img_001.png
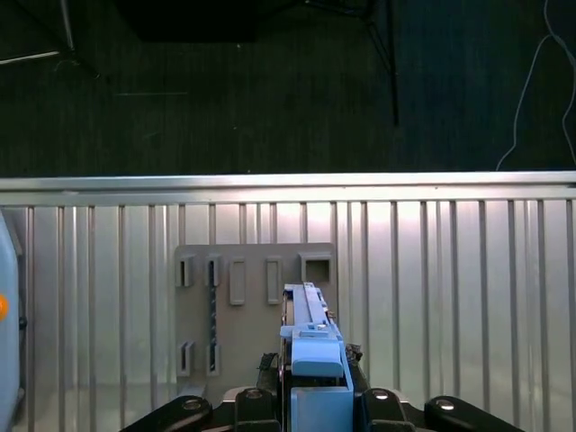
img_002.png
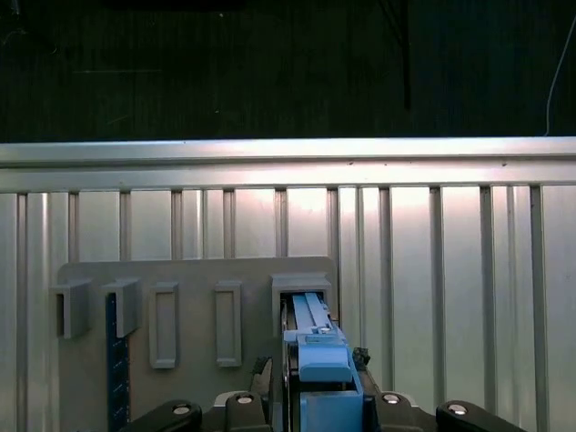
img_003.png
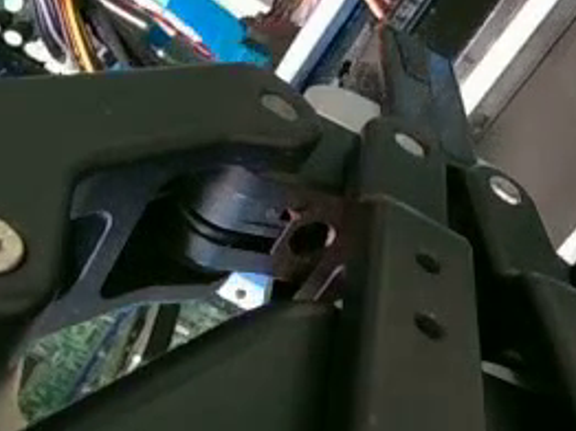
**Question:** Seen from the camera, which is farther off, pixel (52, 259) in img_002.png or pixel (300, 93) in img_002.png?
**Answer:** pixel (300, 93) in img_002.png

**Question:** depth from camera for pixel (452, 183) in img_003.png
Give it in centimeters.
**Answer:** 12.9

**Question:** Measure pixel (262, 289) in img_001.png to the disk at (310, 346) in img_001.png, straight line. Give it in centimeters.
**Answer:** 32.2

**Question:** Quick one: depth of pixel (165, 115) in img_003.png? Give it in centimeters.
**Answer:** 10.3

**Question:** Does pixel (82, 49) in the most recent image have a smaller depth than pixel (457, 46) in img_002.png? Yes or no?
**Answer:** yes

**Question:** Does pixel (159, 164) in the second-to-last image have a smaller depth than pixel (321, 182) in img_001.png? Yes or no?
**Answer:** yes

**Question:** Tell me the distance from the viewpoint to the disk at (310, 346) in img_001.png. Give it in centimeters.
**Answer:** 13.6

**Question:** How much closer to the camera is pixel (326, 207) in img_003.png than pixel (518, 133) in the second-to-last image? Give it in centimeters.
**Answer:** 101.3

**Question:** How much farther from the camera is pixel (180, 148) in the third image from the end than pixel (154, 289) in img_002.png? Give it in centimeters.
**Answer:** 100.6

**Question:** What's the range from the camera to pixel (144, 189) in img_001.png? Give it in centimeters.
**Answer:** 46.3

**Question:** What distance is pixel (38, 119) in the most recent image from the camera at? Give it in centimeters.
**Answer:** 9.2

